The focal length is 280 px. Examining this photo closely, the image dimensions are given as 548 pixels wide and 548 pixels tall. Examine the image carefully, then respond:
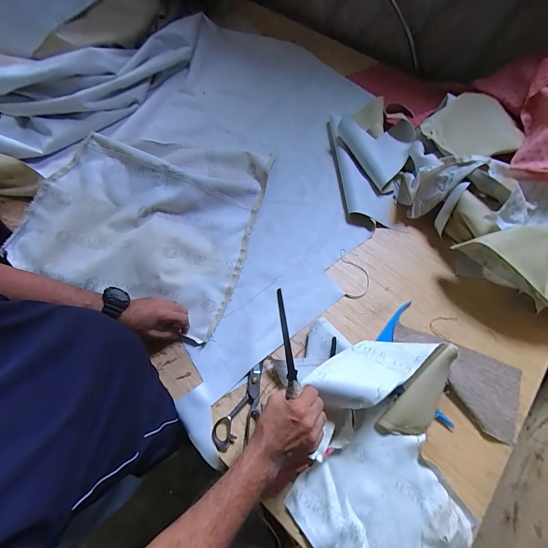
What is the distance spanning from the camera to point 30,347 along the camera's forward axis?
25.2 centimetres

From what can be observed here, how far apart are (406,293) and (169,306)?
52.6 centimetres

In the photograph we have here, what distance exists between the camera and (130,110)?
828 mm

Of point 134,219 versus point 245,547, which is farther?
point 245,547

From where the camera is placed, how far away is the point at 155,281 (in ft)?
2.057

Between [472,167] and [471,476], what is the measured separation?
61.3cm

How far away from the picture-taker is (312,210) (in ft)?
2.408

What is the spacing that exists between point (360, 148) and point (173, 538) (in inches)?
32.65

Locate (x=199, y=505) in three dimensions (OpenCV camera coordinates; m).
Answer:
(-0.095, 0.297, 0.358)

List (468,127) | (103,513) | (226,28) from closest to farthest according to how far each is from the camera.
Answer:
(103,513), (468,127), (226,28)

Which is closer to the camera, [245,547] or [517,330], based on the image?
[517,330]

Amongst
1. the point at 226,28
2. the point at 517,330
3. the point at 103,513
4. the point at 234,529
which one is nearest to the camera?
the point at 103,513

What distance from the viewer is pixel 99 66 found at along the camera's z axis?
78.0 cm

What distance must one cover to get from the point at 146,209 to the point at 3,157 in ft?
1.269

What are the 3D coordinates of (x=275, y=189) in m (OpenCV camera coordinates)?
(0.005, -0.231, 0.757)

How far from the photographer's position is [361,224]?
708mm

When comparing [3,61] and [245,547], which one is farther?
[245,547]

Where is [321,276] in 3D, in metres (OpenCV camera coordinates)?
(0.113, 0.004, 0.658)

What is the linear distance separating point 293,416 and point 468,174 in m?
0.626

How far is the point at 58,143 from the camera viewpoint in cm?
77.1

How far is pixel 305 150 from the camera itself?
2.704 ft

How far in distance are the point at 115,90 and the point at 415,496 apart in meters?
1.203

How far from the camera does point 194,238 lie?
27.03 inches
